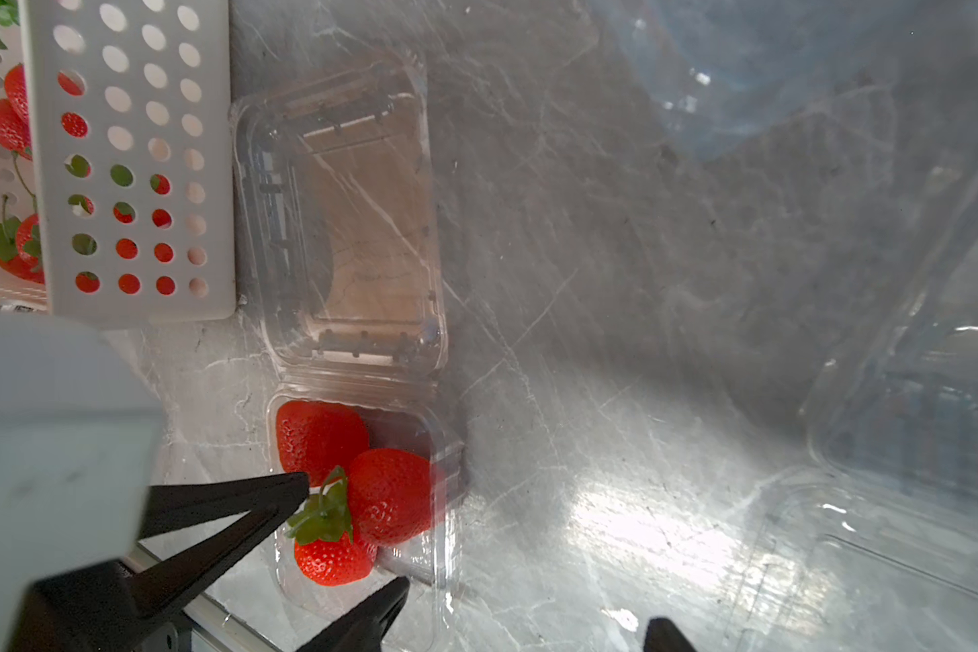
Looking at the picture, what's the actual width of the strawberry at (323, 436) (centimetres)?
3.8

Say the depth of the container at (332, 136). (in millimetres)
211

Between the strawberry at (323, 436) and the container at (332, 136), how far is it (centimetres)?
13.0

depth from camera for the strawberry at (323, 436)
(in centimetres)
19.4

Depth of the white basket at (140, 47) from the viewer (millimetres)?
199

